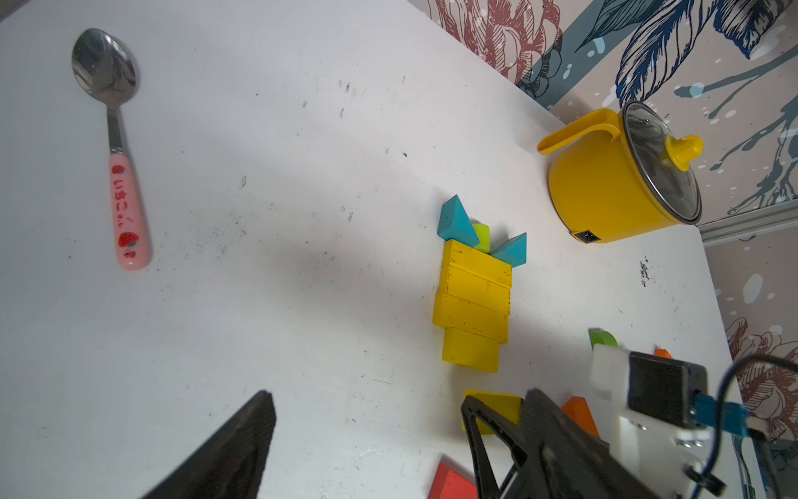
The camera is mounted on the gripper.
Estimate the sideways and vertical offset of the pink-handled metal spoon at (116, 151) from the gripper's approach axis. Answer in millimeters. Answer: 206 mm left and 52 mm up
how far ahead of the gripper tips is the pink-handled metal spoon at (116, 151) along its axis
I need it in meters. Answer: 0.150 m
